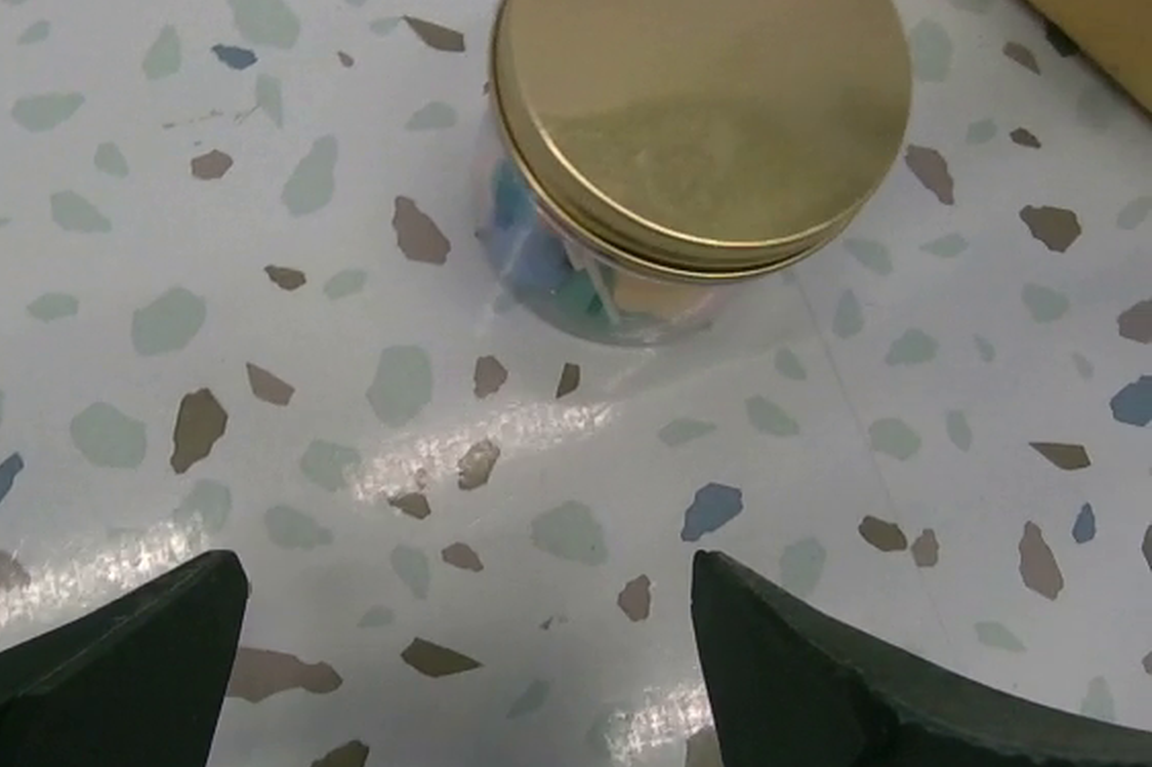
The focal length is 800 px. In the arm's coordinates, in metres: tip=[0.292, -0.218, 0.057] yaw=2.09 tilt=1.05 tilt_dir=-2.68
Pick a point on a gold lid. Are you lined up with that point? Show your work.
Gold lid: at (704, 97)
Where the gripper would land if it went straight down: (452, 581)
Error right in the image ≈ 0.042 m
Error up in the image ≈ 0.087 m
Image right, in the arm's axes = (cos(yaw), sin(yaw)) = (cos(2.09), sin(2.09)) = (-0.496, 0.868)
Image up, in the arm's axes = (-sin(yaw), cos(yaw)) = (-0.868, -0.496)
Move = error right × image right + error up × image up = 0.042 × (-0.496, 0.868) + 0.087 × (-0.868, -0.496) = (-0.096, -0.007) m
New position = tip + move = (0.292, -0.218) + (-0.096, -0.007) = (0.196, -0.225) m
Length of the move = √((-0.096)² + (-0.007)²) = 0.096 m
Lined up (within 0.02 m)? 0.096 ≥ 0.02, so no
